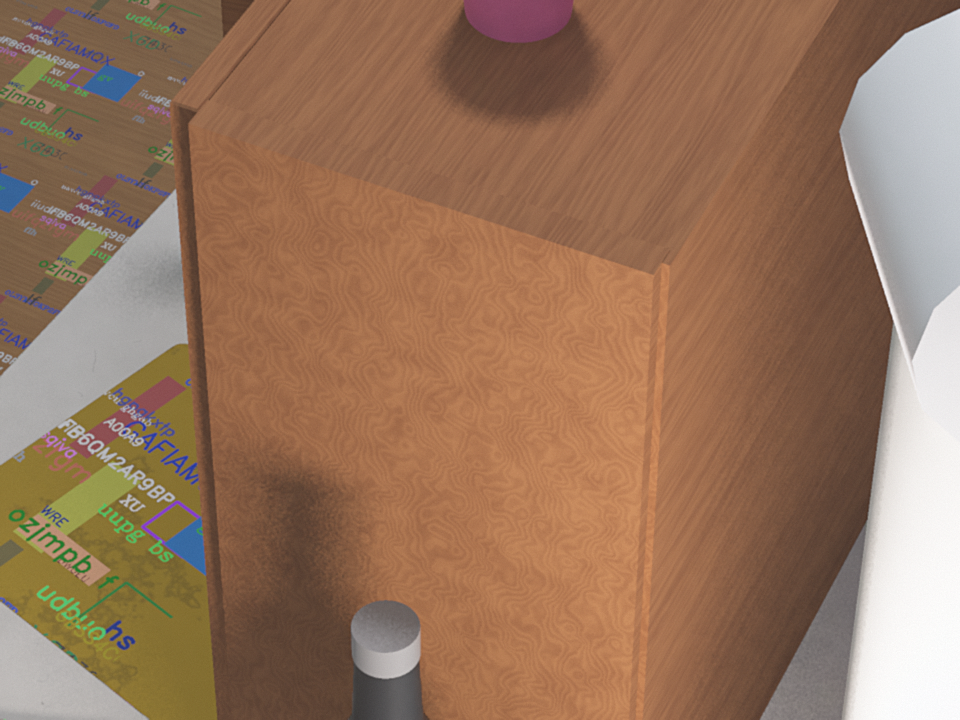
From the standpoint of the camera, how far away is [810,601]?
1.86m

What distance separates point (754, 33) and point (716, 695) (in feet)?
1.26

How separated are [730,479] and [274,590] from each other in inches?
8.80

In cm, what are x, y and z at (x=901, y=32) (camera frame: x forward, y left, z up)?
(163.3, -20.0, 15.6)

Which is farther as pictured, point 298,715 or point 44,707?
point 44,707

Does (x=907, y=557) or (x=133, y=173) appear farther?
(x=133, y=173)

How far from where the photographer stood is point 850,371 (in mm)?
1768

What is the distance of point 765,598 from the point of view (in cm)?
175.0

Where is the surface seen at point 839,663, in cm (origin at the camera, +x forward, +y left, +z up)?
(186.2, -19.5, -16.5)

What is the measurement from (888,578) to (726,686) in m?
0.49

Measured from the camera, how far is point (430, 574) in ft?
5.15

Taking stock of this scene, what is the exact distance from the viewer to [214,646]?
5.582ft

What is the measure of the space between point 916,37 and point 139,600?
2.763 feet

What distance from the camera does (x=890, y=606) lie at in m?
1.25

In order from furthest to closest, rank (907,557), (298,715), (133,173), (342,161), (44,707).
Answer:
(133,173) > (44,707) > (298,715) > (342,161) > (907,557)

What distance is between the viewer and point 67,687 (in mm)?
1848

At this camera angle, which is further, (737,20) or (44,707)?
(44,707)

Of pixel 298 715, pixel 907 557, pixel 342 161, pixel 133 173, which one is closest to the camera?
pixel 907 557

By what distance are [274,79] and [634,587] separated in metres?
0.27

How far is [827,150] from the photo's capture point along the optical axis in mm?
1569

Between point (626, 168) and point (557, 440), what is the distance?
12.6 cm

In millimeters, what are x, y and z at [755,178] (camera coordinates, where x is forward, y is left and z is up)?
(1464, -117, 77)

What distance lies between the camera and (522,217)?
140.1cm
